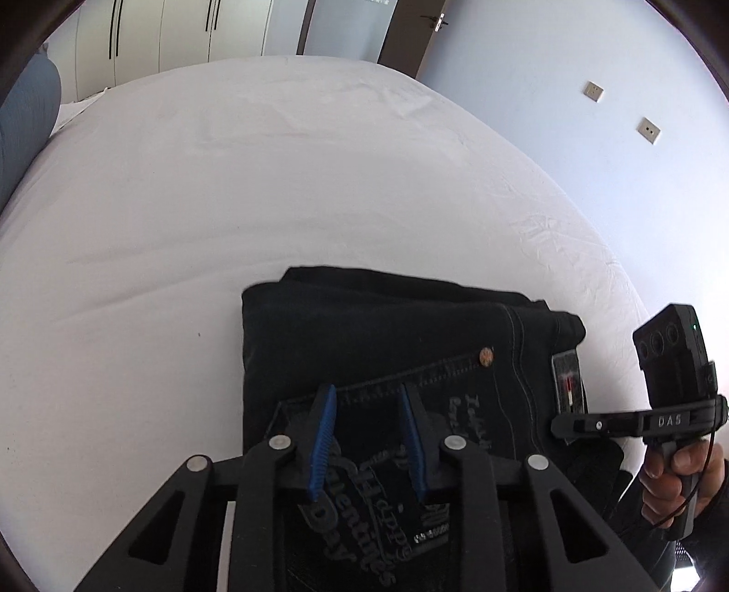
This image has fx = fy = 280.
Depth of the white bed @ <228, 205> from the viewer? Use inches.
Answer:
Around 9.5 in.
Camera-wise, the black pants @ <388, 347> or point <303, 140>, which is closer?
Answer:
The black pants @ <388, 347>.
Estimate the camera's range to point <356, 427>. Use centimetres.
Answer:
Around 11.5 cm.
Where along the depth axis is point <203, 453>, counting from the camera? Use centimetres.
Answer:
Around 12.4 cm.
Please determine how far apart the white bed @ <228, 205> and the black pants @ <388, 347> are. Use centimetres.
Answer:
Around 21.1 cm.
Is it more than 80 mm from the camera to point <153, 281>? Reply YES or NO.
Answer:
YES.
